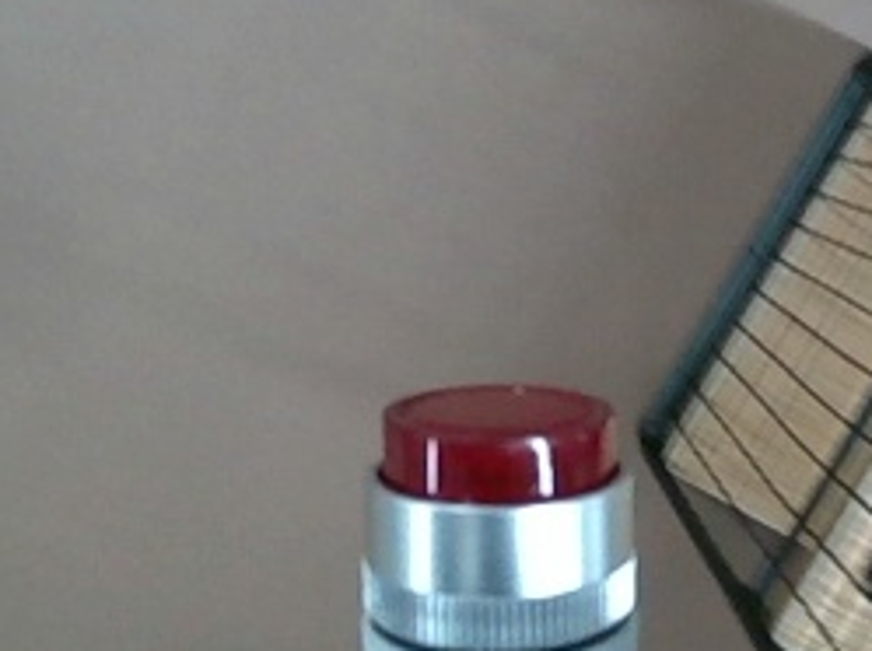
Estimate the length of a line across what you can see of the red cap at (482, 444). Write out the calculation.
Actual size: about 2.3 cm
Endpoints: (383, 444), (614, 444)
Size in pixels = 614 - 383 = 231 px
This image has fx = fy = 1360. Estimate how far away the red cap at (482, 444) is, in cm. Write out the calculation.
Depth = focal length * actual size / size in pixels = 1360 * 2.3 / 231 = 13.5 cm
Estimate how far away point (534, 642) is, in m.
0.132
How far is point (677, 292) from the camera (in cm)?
46.5
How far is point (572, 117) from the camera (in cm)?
45.1
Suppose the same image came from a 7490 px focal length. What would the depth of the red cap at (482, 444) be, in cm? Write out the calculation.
Depth = focal length * actual size / size in pixels = 7490 * 2.3 / 231 = 74.6 cm
